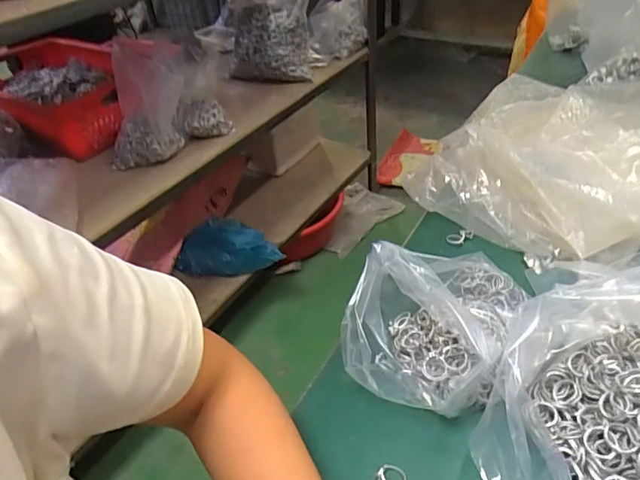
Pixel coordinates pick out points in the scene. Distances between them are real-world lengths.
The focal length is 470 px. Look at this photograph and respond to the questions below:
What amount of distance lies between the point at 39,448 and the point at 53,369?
6.0 centimetres

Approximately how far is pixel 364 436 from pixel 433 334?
10.8 centimetres

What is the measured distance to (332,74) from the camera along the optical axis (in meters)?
1.209

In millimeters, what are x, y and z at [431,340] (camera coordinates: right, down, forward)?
(102, 91, 430)

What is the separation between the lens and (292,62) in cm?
118.5

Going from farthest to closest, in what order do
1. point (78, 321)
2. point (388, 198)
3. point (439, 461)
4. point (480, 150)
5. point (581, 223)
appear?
point (388, 198)
point (480, 150)
point (581, 223)
point (439, 461)
point (78, 321)

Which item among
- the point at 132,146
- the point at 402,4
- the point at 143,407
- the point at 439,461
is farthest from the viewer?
the point at 402,4

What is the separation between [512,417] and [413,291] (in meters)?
0.129

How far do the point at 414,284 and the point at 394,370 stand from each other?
82 mm

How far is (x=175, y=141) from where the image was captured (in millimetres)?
1015

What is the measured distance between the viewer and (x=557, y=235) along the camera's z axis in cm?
52.8

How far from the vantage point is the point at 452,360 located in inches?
16.53

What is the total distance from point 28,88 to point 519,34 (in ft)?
4.230

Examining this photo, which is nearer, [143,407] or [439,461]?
[143,407]

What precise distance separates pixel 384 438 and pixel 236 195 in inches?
43.10

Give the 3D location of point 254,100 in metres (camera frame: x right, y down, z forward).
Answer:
(-0.159, -0.342, 1.155)

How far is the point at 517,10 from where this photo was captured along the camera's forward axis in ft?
6.192

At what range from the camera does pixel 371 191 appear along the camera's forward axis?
69.08 inches

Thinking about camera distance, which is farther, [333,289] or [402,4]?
[402,4]

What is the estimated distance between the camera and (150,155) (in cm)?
96.7

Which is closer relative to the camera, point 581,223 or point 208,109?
point 581,223

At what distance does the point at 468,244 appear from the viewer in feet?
1.881

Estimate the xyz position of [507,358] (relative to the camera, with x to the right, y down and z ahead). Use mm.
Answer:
(135, 85, 340)
